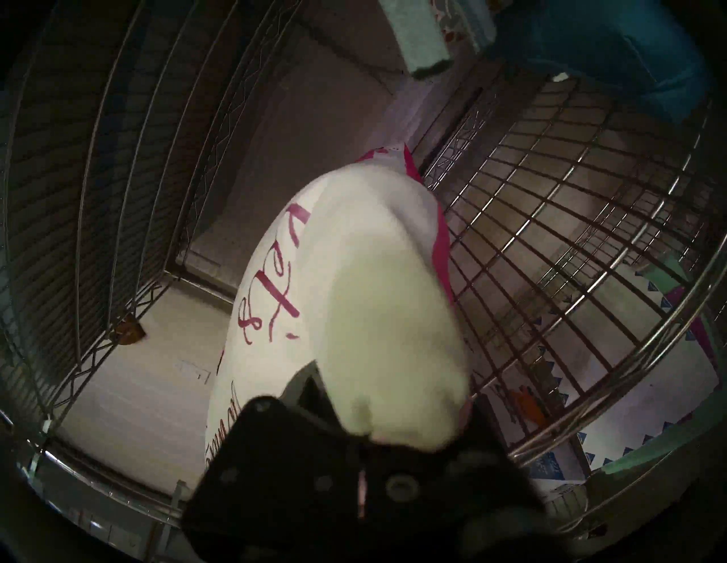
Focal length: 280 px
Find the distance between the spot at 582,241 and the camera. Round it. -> 23 inches
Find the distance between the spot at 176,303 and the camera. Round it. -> 28 inches
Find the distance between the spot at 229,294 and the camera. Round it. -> 24 inches
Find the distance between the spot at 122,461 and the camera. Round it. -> 51 inches
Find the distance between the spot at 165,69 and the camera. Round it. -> 9 inches
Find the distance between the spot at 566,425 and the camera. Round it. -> 5 inches
